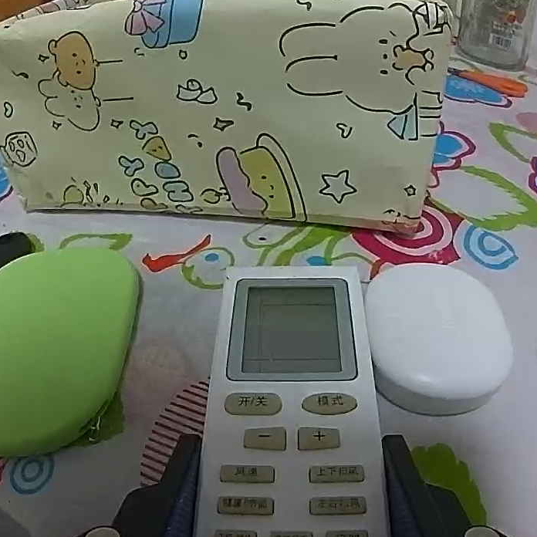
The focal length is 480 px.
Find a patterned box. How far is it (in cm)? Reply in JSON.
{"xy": [210, 102], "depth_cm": 15.7}
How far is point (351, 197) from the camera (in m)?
0.181
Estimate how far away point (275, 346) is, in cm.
13.2
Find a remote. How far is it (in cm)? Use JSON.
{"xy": [295, 464], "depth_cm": 10.7}
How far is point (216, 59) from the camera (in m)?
0.144
